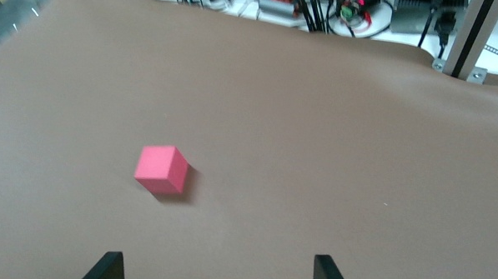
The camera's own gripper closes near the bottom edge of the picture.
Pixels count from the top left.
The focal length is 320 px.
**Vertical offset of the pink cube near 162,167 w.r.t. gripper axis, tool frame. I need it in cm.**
up: 0.4

